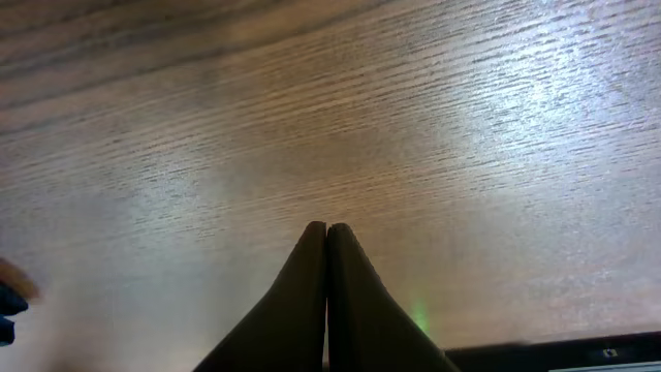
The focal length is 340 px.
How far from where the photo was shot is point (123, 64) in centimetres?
11.0

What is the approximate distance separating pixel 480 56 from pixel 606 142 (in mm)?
74

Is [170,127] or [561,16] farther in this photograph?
[170,127]

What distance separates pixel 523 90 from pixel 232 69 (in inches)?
4.03

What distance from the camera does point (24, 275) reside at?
0.660ft

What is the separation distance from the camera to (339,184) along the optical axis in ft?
0.496

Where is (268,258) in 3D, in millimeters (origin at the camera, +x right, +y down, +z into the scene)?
(-34, 43, 193)

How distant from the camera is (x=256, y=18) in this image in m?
0.101

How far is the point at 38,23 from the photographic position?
0.330 ft

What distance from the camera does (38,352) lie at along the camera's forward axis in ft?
0.957

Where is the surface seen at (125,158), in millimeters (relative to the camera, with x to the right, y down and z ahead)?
(-84, -11, 138)

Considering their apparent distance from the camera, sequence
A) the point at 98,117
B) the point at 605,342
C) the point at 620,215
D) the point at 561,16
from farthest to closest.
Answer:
the point at 605,342
the point at 620,215
the point at 98,117
the point at 561,16

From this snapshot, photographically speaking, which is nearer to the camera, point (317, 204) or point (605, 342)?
point (317, 204)

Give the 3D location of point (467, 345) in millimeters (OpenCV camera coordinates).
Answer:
(125, 144, 298)

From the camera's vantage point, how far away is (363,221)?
0.559 feet

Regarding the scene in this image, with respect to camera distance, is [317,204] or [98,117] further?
[317,204]

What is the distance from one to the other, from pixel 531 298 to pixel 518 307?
1.5 cm

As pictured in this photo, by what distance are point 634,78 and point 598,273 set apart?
0.487 ft

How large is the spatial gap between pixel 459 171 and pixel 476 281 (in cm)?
10.5

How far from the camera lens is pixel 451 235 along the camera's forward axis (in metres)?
0.180

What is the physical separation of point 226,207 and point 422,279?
0.429 ft

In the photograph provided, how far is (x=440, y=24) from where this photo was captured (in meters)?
0.103

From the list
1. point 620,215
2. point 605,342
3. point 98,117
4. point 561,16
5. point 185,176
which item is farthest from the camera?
point 605,342
